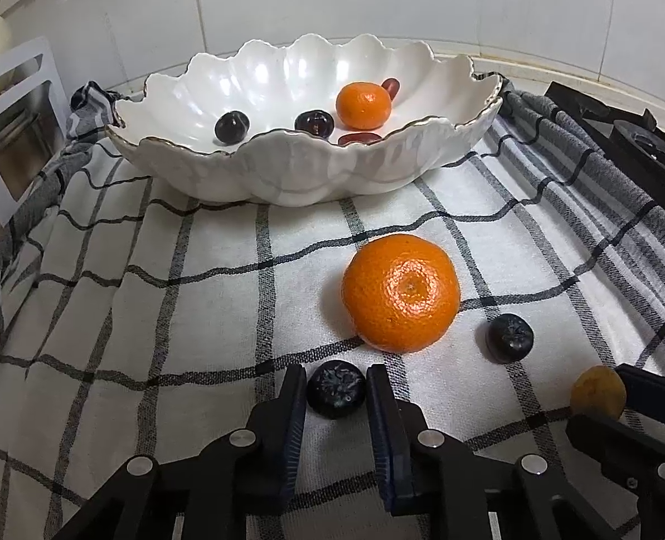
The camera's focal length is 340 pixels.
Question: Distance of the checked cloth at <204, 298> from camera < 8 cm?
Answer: No.

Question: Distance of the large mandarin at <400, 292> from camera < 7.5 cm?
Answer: No.

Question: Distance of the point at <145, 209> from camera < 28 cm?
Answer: Yes.

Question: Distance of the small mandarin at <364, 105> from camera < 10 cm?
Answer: No.

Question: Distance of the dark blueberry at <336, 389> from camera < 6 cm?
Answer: No.

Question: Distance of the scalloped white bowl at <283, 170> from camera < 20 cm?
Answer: Yes.

